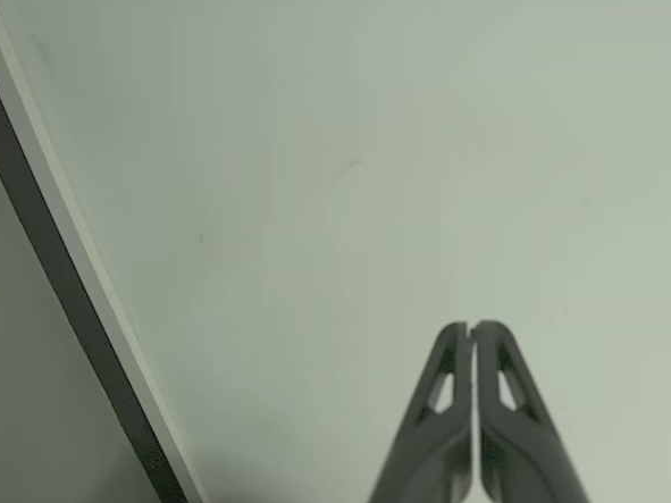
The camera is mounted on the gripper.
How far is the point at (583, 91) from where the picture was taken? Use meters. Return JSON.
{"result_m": 0.492}
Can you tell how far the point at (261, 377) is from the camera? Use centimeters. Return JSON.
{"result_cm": 73.8}
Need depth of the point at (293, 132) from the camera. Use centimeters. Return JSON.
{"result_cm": 58.0}
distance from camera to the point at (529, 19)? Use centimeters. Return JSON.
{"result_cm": 48.0}
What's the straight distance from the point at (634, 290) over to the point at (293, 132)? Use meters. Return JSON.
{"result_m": 0.400}
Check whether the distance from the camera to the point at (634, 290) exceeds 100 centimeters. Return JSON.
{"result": false}
